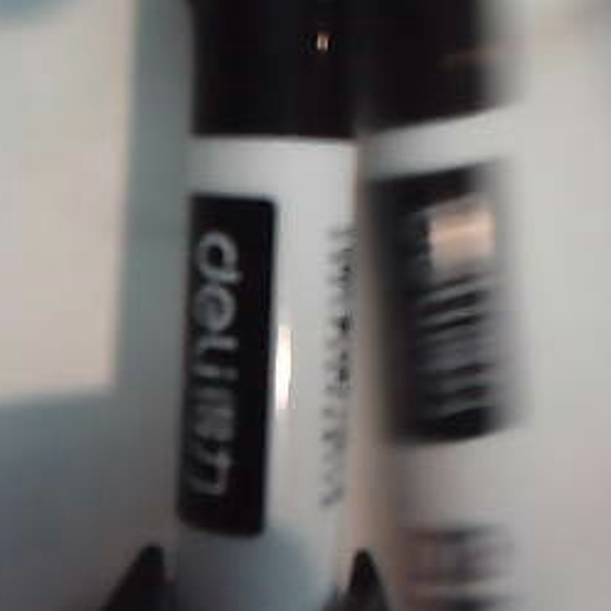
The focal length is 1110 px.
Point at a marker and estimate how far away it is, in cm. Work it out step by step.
Position in the image: (264, 277)
Edges: (188, 255), (351, 260)
Span in pixels = √((351 - 188)² + (260 - 255)²) = 163 px
Real span ≈ 1.4 cm
Distance = focal length × real span / span in pixels = 1110 × 1.4 / 163 = 9.5 cm
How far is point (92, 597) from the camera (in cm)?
11.8
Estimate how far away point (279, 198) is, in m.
0.091
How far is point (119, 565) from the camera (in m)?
0.118
